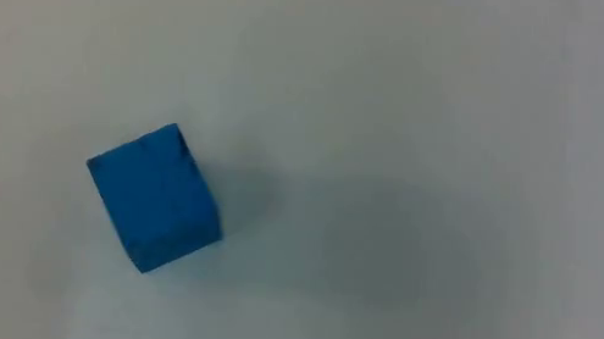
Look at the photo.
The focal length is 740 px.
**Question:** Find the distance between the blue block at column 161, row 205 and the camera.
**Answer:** The camera is 34.6 cm from the blue block at column 161, row 205.

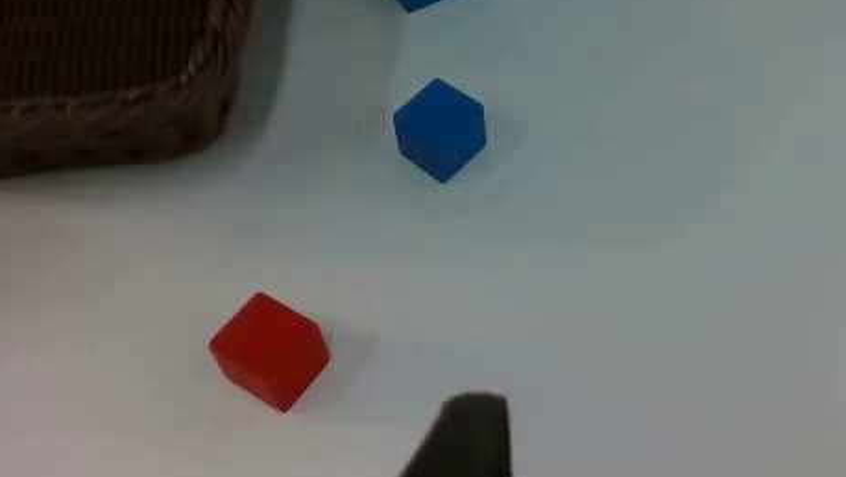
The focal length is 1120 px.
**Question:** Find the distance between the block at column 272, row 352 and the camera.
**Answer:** The camera is 41.3 cm from the block at column 272, row 352.

